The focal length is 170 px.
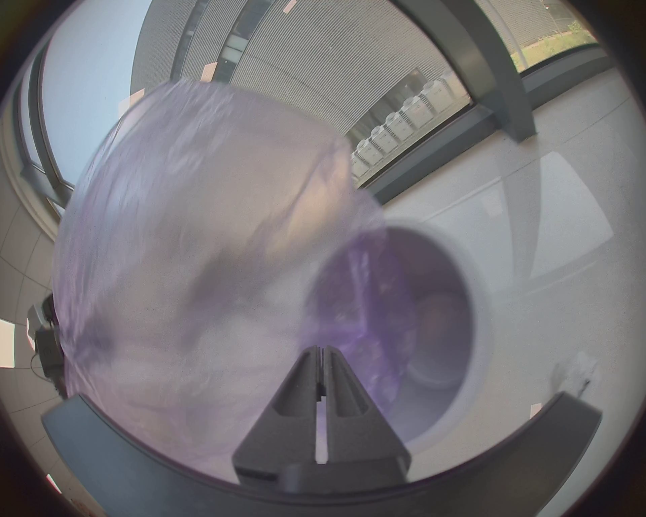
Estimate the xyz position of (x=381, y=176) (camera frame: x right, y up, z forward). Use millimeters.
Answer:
(184, 259, 501)

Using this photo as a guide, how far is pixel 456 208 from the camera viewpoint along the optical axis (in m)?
0.32

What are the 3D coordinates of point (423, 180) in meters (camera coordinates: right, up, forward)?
(0.281, 0.219, 0.416)

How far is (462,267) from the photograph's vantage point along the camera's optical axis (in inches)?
11.01

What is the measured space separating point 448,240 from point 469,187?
0.452ft

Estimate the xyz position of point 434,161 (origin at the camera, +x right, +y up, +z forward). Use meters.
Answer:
(0.291, 0.255, 0.367)

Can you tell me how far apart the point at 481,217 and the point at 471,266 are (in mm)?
104

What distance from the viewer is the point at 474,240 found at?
0.27 meters

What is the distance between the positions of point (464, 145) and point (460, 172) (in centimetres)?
7.7

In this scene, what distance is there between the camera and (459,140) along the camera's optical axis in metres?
0.30

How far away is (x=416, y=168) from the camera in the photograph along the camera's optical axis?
40.0 cm

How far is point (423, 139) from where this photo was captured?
0.39 metres

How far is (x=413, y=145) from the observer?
0.42 m

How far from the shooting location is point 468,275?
10.47 inches

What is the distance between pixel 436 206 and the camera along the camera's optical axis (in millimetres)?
364
